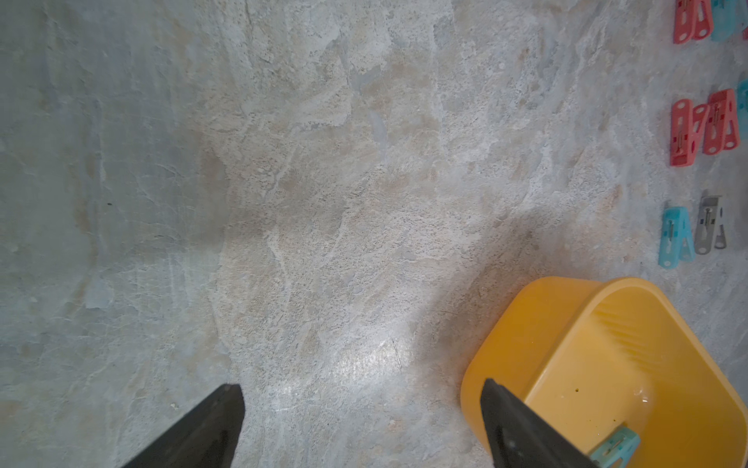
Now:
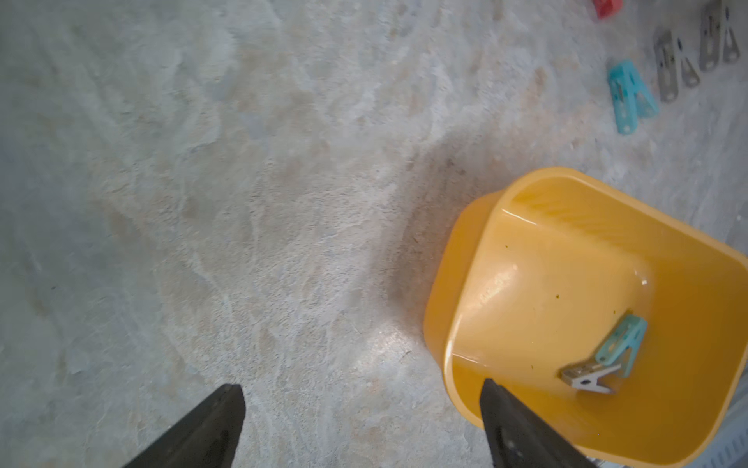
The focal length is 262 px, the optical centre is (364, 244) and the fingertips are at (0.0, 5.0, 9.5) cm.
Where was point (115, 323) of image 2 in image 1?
[161, 268]
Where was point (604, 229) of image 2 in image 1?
[639, 345]
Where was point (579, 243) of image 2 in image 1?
[606, 348]
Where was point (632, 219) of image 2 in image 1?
[678, 347]
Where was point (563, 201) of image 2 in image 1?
[620, 308]
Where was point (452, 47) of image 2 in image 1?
[562, 137]
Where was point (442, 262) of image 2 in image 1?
[497, 324]
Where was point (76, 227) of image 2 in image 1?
[164, 150]
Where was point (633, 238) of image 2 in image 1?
[658, 360]
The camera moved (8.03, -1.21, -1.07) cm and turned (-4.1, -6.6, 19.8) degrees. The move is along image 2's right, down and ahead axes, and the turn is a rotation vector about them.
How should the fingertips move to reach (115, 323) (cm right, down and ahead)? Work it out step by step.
In image 1: (161, 268)
Lens distortion: small
Corrected for the turn = (161, 268) rotated by (4.1, 6.6, -19.8) degrees = (222, 305)
Disparity in x = 222 - 115 = 107 px
Pixels from centre = 222 - 364 = -142 px
Depth = (focal length · move right - pixels from centre · move ahead) / disparity = (262 · 8.03 - (-142) · (-1.07)) / 107 = (2103.86 - 151.94) / 107 = 1951.92 / 107 = 18.2 cm
Right of the camera ≈ -17.3 cm
Down from the camera ≈ 5.1 cm
From the fingertips = (right, down, depth) - fingertips = (-17.3, 5.1, 18.2) - (0.0, 5.0, 9.5) = (-17.3, 0.1, 8.7) cm
Between the fingers? no
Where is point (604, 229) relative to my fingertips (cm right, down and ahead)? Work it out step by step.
In image 1: (639, 345)
Lens distortion: small
Corrected for the turn = (639, 345) rotated by (4.1, 6.6, -19.8) degrees = (725, 221)
Disparity in x = 725 - 604 = 121 px
Pixels from centre = 725 - 364 = 361 px
Depth = (focal length · move right - pixels from centre · move ahead) / disparity = (262 · 8.03 - 361 · (-1.07)) / 121 = (2103.86 - (-386.27)) / 121 = 2490.13 / 121 = 20.6 cm
Right of the camera ≈ 19.0 cm
Down from the camera ≈ -1.1 cm
From the fingertips = (right, down, depth) - fingertips = (19.0, -1.1, 20.6) - (0.0, 5.0, 9.5) = (19.0, -6.1, 11.1) cm
Between the fingers? no
